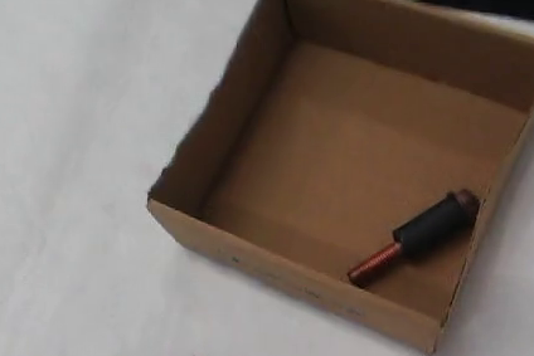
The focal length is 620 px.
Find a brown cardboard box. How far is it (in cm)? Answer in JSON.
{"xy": [362, 103], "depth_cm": 33.9}
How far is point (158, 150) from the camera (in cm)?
34.9
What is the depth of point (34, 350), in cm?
32.1
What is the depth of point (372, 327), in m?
0.29
